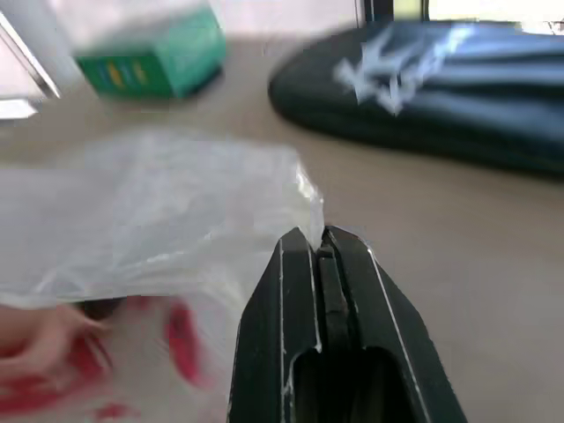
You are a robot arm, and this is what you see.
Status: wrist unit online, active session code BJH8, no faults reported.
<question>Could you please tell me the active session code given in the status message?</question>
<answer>The active session code is BJH8.</answer>
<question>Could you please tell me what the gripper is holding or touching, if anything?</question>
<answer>A thin, translucent white plastic sheet or bag</answer>
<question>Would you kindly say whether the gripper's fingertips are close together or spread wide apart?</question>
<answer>The fingertips are close together.</answer>
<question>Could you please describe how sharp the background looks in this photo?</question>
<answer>The background is blurry and out of focus.</answer>
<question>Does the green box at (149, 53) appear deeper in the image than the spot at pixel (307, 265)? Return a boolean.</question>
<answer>True</answer>
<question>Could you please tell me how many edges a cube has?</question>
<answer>A cube has 12 edges.</answer>
